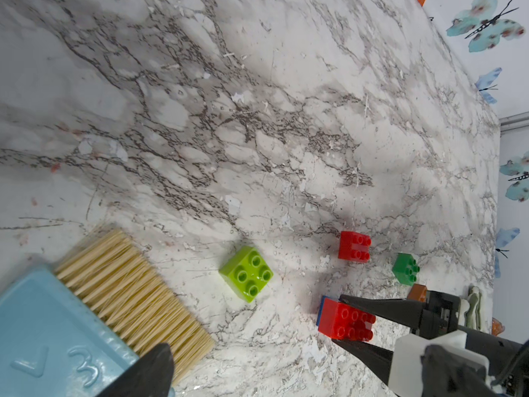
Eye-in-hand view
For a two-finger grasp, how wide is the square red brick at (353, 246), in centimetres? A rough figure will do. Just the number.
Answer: 4
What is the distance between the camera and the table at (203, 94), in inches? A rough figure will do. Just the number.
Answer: 8
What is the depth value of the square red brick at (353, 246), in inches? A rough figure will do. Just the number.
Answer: 12
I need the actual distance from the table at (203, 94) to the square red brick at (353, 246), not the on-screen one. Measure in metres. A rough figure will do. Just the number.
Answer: 0.21
